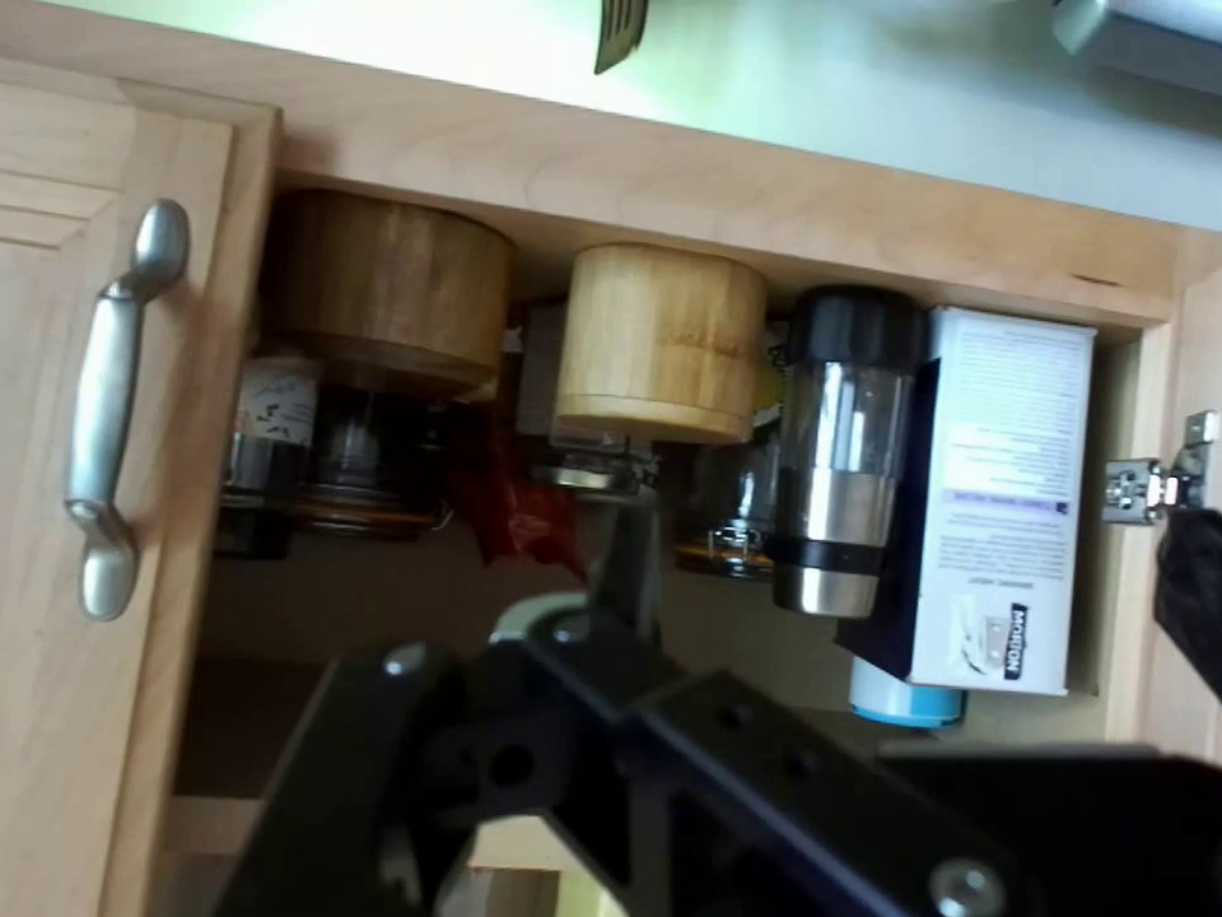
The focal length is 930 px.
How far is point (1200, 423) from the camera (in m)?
0.37
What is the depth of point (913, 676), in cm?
39.4
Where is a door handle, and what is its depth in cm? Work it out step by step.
Pixel: (106, 383)
Edges: (85, 614), (150, 205)
Span in the image = √((150 - 85)² + (614 - 205)²) = 414 px
Real span ≈ 12.5 cm
Distance from the camera = focal length × real span / span in the image = 930 × 12.5 / 414 = 28.1 cm
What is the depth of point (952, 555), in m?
0.40
